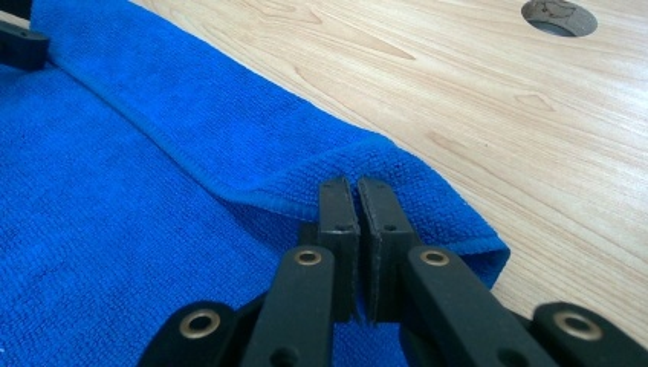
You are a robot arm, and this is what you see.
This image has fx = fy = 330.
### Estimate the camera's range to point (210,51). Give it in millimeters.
approx. 196mm

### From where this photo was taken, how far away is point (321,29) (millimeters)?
approx. 228mm

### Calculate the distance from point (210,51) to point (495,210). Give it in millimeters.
approx. 177mm

